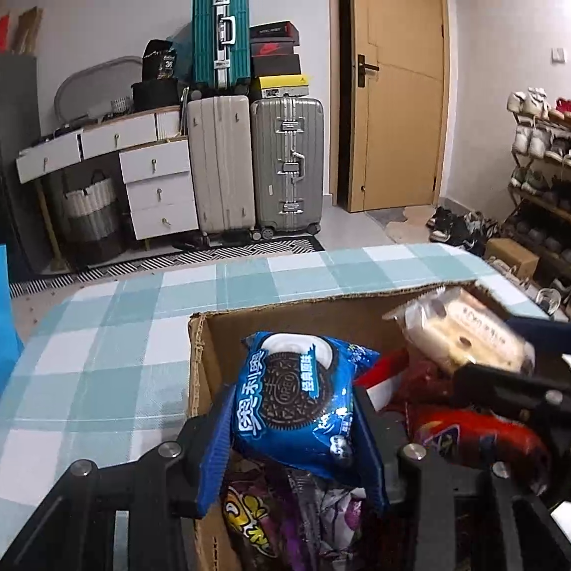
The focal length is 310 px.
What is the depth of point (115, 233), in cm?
167.0
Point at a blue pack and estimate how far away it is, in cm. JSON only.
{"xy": [292, 413], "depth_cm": 9.7}
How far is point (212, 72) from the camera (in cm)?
128.7
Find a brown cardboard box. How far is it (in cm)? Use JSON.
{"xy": [508, 251], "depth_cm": 135.4}
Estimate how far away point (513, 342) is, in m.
0.133
